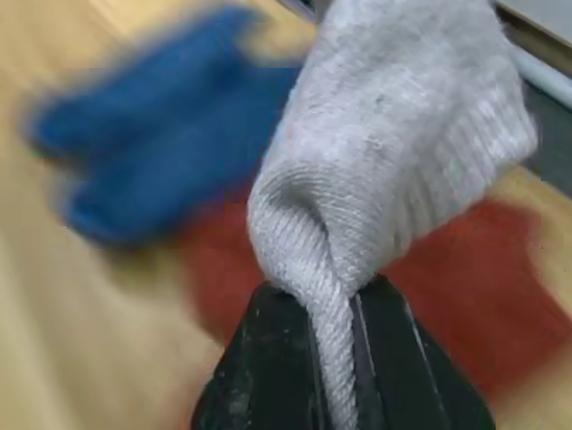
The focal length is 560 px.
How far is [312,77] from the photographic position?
0.089m

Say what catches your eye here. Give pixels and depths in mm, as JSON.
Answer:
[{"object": "light grey sock", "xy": [397, 157], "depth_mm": 81}]

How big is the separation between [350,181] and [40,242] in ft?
0.963

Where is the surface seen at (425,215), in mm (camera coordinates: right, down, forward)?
(22, 0, 88)

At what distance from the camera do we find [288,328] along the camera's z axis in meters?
0.071

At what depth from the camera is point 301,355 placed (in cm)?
6.7

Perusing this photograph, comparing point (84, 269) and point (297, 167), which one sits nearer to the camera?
point (297, 167)

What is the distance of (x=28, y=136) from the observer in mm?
376

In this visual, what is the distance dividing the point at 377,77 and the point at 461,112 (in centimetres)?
1.5

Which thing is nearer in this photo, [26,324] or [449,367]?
[449,367]

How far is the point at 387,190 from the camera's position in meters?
0.080

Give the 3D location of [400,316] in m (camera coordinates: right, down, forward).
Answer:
(0.015, 0.013, 0.073)

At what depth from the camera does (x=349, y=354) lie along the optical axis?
0.071 m

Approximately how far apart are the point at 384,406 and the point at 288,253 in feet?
0.084

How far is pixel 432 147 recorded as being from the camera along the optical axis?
8.5cm

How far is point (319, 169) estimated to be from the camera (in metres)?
0.079

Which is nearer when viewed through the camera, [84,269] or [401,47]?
[401,47]
